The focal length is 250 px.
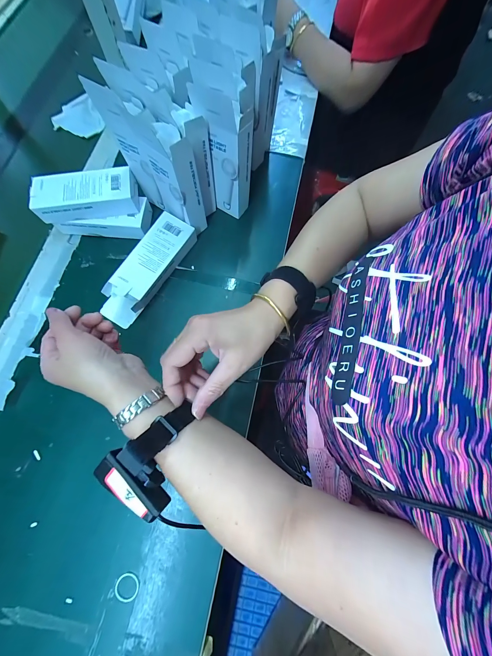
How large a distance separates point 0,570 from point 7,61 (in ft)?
5.243

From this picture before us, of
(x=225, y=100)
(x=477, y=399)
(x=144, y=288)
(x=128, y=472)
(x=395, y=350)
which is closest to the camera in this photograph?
(x=477, y=399)

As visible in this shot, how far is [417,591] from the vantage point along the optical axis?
13.5cm

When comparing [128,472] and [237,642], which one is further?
[237,642]

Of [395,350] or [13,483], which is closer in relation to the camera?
[395,350]

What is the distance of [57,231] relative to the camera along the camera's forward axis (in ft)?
1.554

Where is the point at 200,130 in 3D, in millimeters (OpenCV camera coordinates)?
(-64, -271, 344)

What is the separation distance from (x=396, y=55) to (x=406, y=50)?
1.8cm

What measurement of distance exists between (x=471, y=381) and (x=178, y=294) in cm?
40.6

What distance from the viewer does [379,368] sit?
17.9 cm

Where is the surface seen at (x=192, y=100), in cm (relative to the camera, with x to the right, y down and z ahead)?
(-7.0, -29.5, 32.5)

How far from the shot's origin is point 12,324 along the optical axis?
421 mm

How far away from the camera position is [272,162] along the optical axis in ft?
1.785

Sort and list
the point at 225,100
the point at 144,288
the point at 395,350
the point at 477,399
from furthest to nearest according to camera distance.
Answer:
1. the point at 144,288
2. the point at 225,100
3. the point at 395,350
4. the point at 477,399

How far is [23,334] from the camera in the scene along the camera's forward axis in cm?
41.7

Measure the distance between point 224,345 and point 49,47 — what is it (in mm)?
1434

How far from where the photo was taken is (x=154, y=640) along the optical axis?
1.027 ft

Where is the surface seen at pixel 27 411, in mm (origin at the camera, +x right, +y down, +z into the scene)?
(-340, 130, 380)

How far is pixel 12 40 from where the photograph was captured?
903mm

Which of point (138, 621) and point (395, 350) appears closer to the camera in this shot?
point (395, 350)

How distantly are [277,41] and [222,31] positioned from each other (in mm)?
80

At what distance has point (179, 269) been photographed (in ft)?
1.519

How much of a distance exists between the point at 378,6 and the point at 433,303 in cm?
64.8
